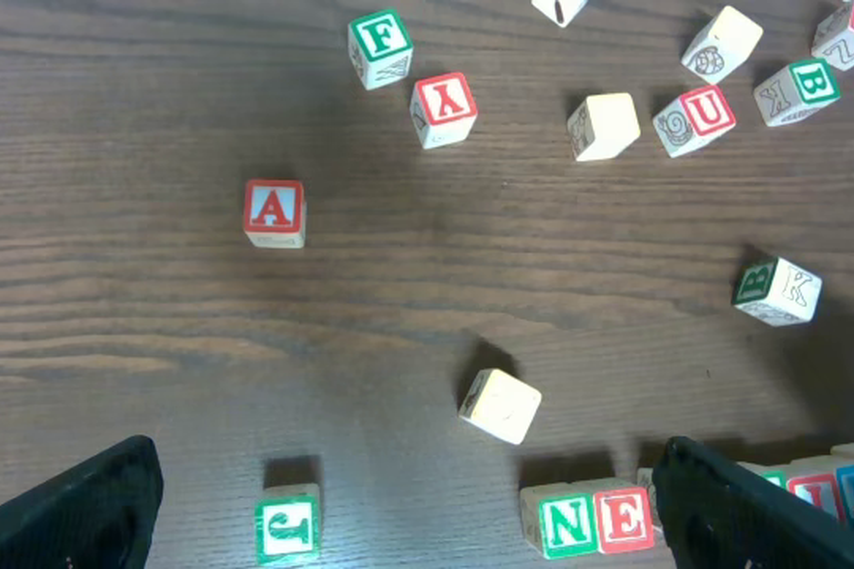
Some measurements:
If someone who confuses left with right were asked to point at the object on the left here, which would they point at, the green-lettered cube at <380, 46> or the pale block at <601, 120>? the pale block
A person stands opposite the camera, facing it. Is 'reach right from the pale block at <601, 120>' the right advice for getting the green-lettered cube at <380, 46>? yes
